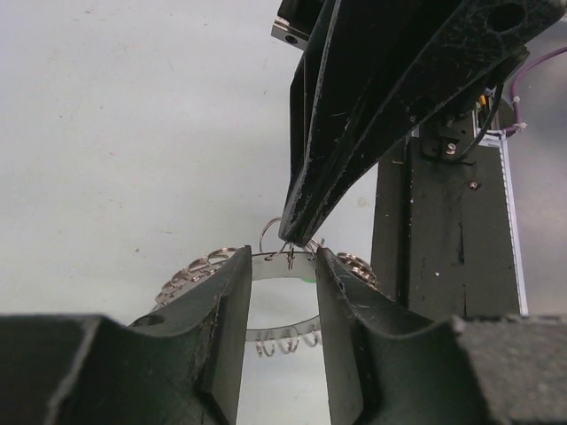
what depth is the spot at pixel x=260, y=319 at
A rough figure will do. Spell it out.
fourteen inches
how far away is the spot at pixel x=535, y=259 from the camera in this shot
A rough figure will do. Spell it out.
sixteen inches
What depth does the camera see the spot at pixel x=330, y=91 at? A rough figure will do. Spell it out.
four inches
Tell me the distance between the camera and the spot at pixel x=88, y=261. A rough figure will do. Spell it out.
fourteen inches
